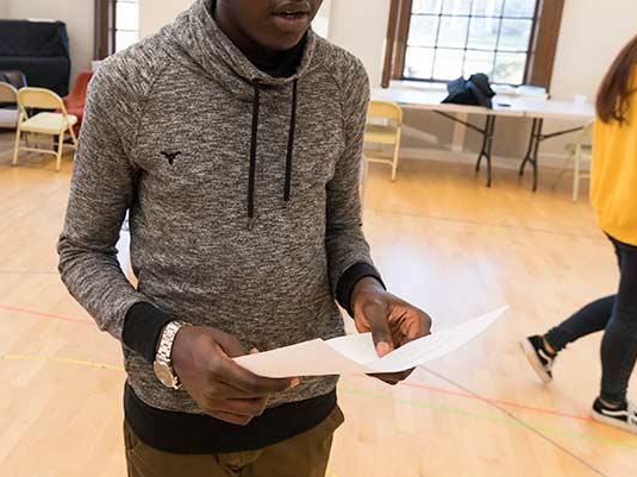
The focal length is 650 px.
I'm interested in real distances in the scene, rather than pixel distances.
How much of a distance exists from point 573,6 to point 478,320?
6840 mm

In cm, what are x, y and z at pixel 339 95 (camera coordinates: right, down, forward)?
(3, -22, 101)

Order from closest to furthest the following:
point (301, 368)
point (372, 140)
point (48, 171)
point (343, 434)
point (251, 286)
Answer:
point (301, 368) < point (251, 286) < point (343, 434) < point (48, 171) < point (372, 140)

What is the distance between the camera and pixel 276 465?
3.59ft

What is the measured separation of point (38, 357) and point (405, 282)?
2.16 meters

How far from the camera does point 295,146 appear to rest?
3.11 feet

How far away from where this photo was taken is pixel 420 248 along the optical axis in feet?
15.3

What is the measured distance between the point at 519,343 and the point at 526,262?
4.13 ft

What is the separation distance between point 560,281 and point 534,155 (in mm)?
2812

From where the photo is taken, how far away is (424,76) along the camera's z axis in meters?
7.30

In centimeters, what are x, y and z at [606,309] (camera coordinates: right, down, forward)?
(105, 24, 285)

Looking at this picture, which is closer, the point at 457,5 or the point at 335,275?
the point at 335,275

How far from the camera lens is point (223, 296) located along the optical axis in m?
0.93

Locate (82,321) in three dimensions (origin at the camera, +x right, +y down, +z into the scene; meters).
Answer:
(-1.13, 0.40, 3.04)

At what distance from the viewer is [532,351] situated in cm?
309

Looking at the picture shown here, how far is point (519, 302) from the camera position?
13.0 ft

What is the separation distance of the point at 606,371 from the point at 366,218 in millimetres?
2576

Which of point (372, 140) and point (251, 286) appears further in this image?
point (372, 140)

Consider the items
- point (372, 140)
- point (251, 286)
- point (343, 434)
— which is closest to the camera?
point (251, 286)

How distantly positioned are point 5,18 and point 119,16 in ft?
4.61

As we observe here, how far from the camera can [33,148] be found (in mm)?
5900

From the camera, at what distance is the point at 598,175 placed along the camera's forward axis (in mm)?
2529

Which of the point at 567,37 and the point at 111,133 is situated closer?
the point at 111,133
